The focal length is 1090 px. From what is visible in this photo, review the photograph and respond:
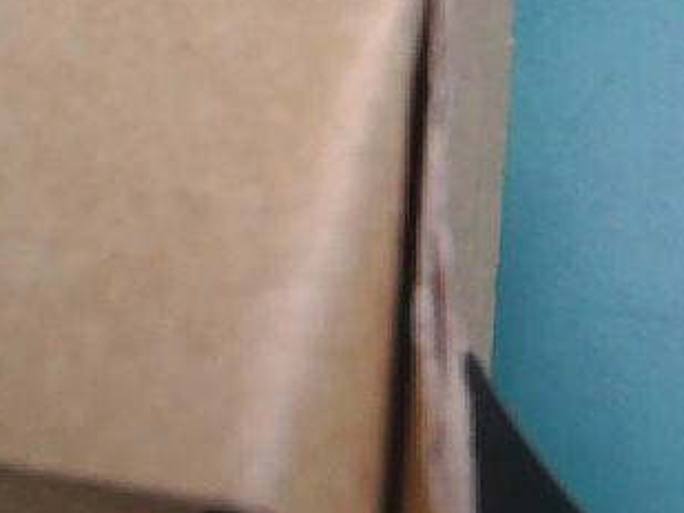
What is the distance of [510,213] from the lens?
11.52 inches

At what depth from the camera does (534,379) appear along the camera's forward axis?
0.942 feet

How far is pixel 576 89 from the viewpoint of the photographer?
0.961 feet

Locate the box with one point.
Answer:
[49, 43]

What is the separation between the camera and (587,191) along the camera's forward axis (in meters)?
0.289

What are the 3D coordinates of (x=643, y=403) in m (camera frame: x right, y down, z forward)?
(0.077, 0.037, 0.281)

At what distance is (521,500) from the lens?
9.0 cm

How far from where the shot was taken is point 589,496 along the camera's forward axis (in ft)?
0.926

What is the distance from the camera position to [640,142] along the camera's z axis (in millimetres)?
288

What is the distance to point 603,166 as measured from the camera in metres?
0.289
